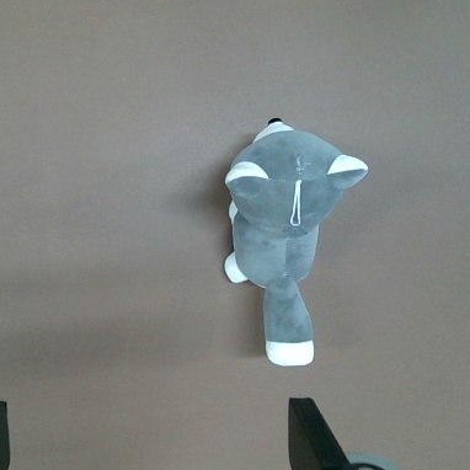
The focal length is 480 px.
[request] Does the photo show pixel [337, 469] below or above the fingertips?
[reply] In the photo, pixel [337, 469] is below the fingertips.
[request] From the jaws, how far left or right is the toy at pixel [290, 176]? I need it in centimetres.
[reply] Relative to the jaws, the side-to-side position of the toy at pixel [290, 176] is 12.1 centimetres to the right.
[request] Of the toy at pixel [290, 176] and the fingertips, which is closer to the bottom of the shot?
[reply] The fingertips are nearer the bottom of the shot than the toy at pixel [290, 176].
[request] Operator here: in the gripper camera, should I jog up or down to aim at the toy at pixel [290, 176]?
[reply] Aiming the end effector at the toy at pixel [290, 176] requires, in the camera image, a move up.
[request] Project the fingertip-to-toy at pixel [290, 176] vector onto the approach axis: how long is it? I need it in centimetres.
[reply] Counting only the direction the gripper points, the toy at pixel [290, 176] is ahead of the jaw tips by 30.9 centimetres.
